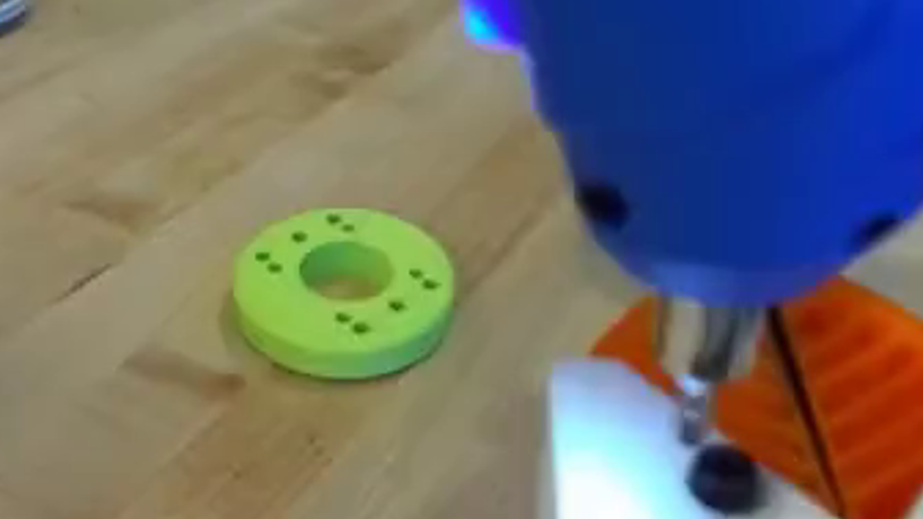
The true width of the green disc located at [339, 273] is 8.5 cm.
